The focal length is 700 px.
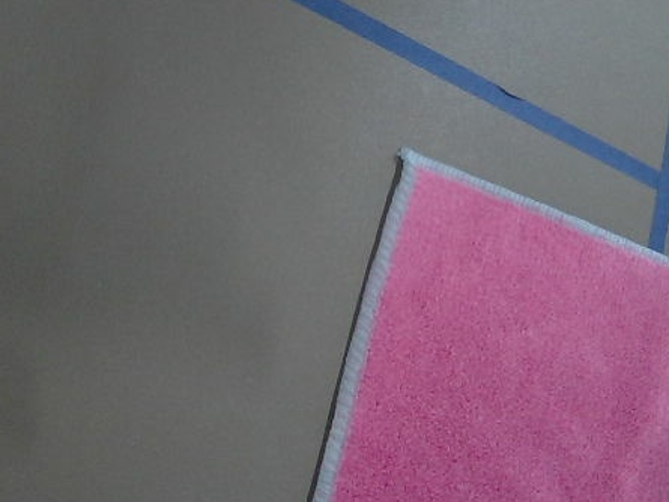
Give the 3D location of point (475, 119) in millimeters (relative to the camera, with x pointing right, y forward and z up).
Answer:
(60, 296, 56)

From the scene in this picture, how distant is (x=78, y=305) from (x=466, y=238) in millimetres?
149

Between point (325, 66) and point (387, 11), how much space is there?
3.9cm

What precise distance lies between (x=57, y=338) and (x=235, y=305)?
0.058 metres

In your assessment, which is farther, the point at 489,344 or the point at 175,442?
the point at 489,344

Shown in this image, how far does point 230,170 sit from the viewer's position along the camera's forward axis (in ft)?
0.837

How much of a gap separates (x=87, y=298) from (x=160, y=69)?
0.084 m

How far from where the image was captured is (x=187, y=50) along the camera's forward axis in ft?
0.838

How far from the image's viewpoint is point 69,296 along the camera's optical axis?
0.755ft

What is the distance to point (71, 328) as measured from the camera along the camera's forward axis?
0.752 feet

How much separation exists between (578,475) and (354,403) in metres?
0.105

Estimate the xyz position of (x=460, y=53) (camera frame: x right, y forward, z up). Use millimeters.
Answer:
(54, 299, 85)

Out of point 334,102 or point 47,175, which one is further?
point 334,102

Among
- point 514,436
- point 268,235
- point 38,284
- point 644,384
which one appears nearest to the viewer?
point 38,284

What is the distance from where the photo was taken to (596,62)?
12.82 inches

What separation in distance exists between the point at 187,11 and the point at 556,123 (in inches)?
6.54

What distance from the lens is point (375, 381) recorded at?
0.860 feet

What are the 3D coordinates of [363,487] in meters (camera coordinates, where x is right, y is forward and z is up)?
(0.010, 0.254, -0.087)

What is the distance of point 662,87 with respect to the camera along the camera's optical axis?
1.113 ft

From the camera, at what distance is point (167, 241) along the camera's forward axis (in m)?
0.244

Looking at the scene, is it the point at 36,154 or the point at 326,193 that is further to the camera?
the point at 326,193

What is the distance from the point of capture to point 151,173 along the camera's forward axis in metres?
0.245

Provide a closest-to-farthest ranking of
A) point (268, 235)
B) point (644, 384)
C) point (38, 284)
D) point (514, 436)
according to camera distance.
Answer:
1. point (38, 284)
2. point (268, 235)
3. point (514, 436)
4. point (644, 384)
